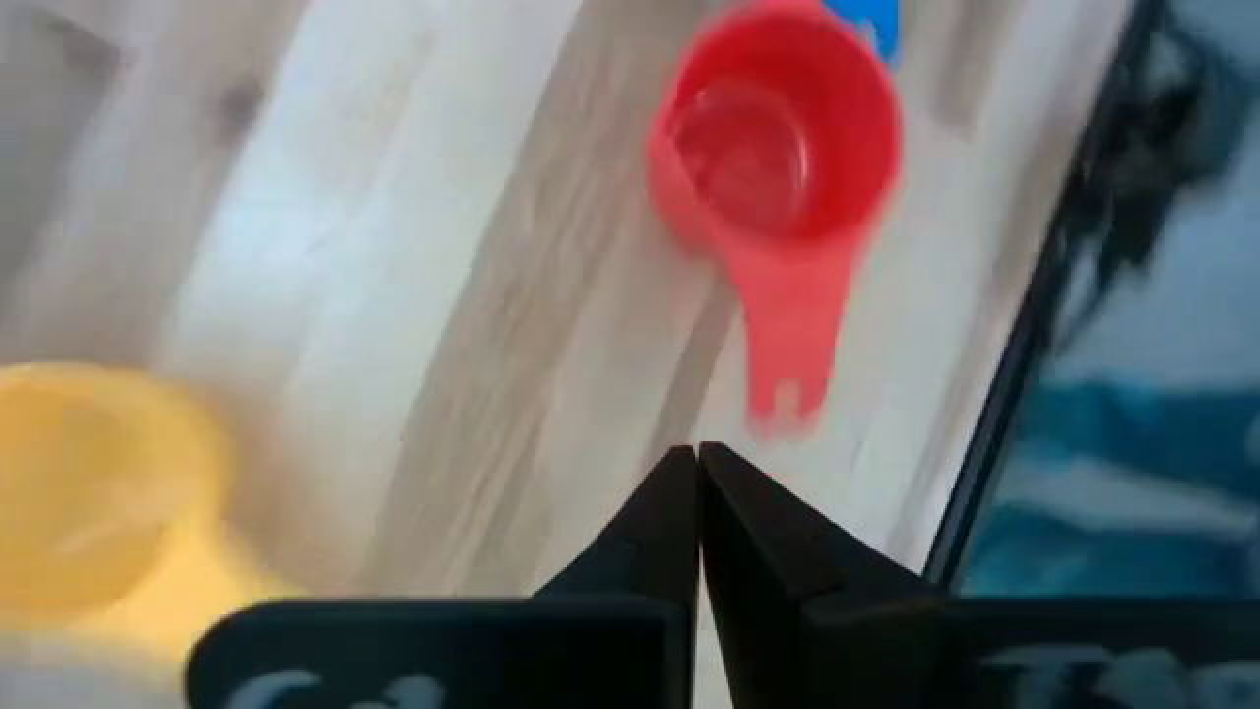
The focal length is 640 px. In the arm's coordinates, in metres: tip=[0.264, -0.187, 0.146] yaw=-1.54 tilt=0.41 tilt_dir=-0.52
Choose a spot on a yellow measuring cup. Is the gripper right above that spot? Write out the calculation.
Yellow measuring cup: pixel (128, 570)
Where the gripper would land: (580, 409)
Gap right in the image ≈ -0.148 m
Gap up in the image ≈ -0.046 m
Image right, in the arm's axes = (cos(yaw), sin(yaw)) = (cos(-1.54), sin(-1.54)) = (0.031, -1.000)
Image up, in the arm's axes = (-sin(yaw), cos(yaw)) = (1.000, 0.031)
Move = gap right × image right + gap up × image up = -0.148 × (0.031, -1.000) + (-0.046) × (1.000, 0.031) = (-0.051, 0.147) m
Target = tip + move = (0.264, -0.187) + (-0.051, 0.147) = (0.213, -0.040) m
Length of the move = √((-0.051)² + 0.147²) = 0.156 m
Lined up (within 0.02 m)? 0.156 ≥ 0.02, so no
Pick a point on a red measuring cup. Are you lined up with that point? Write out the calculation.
Red measuring cup: pixel (776, 127)
Where the gripper would land: (580, 409)
Gap right in the image ≈ 0.081 m
Gap up in the image ≈ 0.116 m
Image right, in the arm's axes = (cos(yaw), sin(yaw)) = (cos(-1.54), sin(-1.54)) = (0.031, -1.000)
Image up, in the arm's axes = (-sin(yaw), cos(yaw)) = (1.000, 0.031)
Move = gap right × image right + gap up × image up = 0.081 × (0.031, -1.000) + 0.116 × (1.000, 0.031) = (0.119, -0.077) m
Target = tip + move = (0.264, -0.187) + (0.119, -0.077) = (0.383, -0.264) m
Length of the move = √(0.119² + (-0.077)²) = 0.142 m
Lined up (within 0.02 m)? 0.142 ≥ 0.02, so no
